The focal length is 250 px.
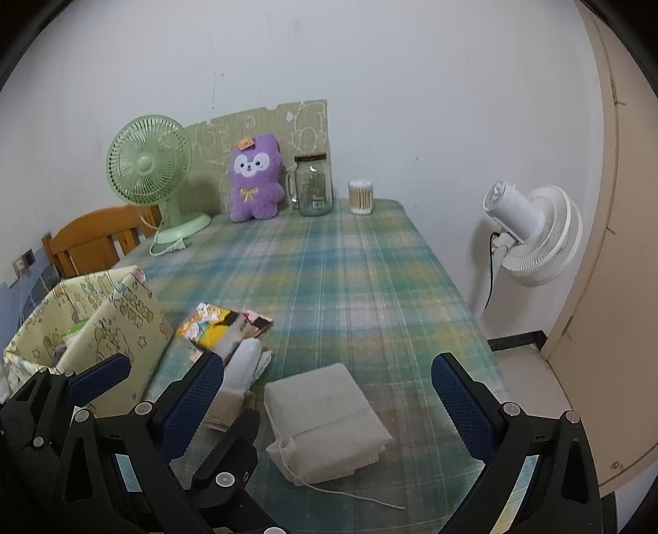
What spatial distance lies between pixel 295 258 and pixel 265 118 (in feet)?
1.386

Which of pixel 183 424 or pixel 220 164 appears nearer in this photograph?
pixel 183 424

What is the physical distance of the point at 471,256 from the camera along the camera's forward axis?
73.6cm

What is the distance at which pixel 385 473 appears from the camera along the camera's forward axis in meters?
0.134

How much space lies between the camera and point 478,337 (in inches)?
8.92

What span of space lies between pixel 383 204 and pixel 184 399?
0.619 meters

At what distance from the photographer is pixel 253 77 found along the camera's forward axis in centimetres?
46.8

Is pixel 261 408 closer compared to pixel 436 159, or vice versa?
pixel 261 408

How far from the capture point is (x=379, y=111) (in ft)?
1.712

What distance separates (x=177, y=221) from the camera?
1.897ft

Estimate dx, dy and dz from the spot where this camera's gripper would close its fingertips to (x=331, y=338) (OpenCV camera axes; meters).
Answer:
(0.003, 0.020, 0.121)

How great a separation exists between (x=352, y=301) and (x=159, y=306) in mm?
227

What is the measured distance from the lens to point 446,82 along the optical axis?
452 mm

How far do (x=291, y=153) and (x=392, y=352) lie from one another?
1.850ft

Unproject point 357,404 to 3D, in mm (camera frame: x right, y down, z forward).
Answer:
(22, 86, 164)

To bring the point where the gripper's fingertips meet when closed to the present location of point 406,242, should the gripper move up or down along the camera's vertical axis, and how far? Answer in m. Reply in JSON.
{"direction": "up", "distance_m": 0.105}

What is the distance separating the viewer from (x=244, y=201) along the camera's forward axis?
0.553m

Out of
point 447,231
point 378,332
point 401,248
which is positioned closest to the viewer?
point 378,332

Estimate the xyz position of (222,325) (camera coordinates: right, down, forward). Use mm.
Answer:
(-99, 40, 222)

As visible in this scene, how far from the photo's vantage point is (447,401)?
9.0 centimetres

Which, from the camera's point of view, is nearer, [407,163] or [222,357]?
[222,357]

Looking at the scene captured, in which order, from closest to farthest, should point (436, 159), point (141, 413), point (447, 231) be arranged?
point (141, 413)
point (436, 159)
point (447, 231)

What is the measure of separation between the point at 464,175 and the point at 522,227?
0.228 metres

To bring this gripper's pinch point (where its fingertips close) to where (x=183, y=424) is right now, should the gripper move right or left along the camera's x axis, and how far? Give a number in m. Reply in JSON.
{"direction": "left", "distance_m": 0.053}

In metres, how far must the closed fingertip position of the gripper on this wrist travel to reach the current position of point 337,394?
0.064

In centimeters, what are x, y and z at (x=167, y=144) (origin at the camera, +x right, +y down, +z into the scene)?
(-34.7, -29.9, 40.8)

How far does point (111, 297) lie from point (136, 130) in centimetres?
45.0
